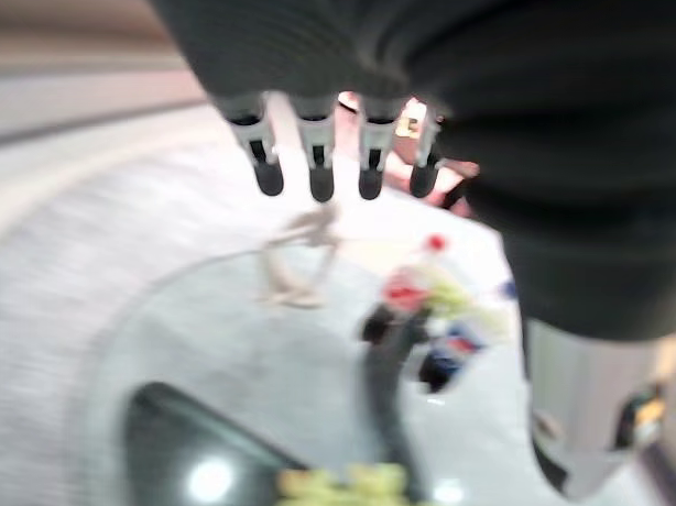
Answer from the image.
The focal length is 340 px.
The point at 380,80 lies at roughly 8 centimeters from the camera.
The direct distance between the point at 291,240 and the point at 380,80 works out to 38 centimeters.
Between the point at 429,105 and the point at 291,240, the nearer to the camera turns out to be the point at 429,105.
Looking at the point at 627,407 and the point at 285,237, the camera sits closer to the point at 627,407.
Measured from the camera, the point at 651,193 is 4 centimeters away.
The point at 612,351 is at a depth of 6 centimeters.
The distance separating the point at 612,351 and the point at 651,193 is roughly 4 centimeters.
